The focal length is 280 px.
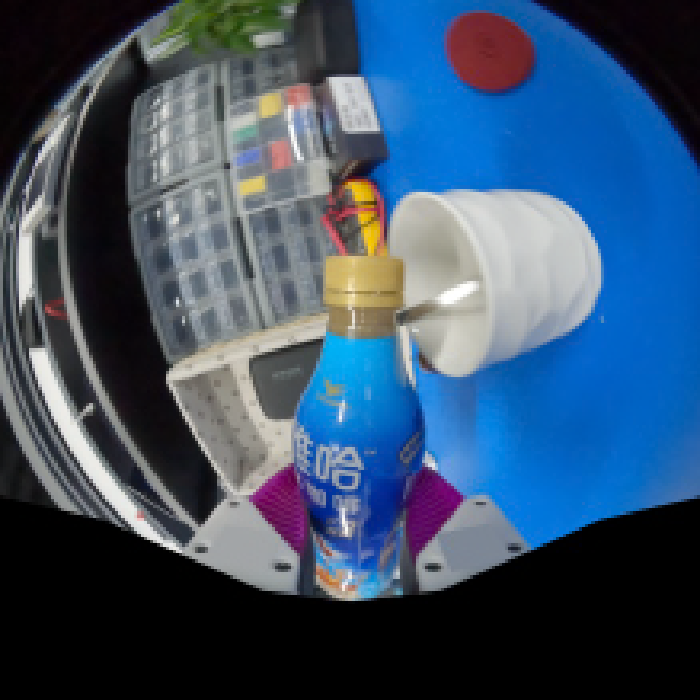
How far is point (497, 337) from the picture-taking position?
86 mm

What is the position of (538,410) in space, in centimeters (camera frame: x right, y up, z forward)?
(14.6, -4.8, 17.7)

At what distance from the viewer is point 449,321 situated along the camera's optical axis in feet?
0.439

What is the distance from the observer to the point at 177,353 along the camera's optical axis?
15.60 inches

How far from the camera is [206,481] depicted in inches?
19.95

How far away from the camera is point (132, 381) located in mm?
343

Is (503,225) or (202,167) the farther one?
(202,167)

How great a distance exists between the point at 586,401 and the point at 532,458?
9.0cm

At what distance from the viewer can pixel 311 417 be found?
9.2cm

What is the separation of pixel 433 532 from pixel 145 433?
0.440 meters

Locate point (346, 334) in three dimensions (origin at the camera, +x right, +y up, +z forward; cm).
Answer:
(-0.1, 0.5, 8.9)

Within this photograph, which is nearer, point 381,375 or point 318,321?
point 381,375

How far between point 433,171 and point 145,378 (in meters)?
0.524

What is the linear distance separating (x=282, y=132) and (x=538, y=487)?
50.5 centimetres

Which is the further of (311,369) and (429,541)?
(311,369)

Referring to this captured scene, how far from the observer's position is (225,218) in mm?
359

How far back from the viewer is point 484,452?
10.75 inches
